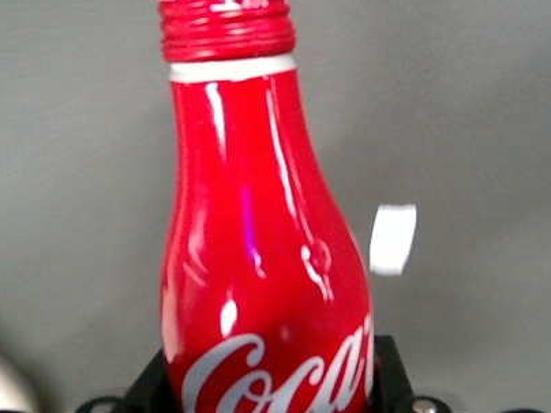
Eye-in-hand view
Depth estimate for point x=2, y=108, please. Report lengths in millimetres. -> 220
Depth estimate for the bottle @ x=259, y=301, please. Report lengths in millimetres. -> 107
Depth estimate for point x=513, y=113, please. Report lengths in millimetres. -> 212
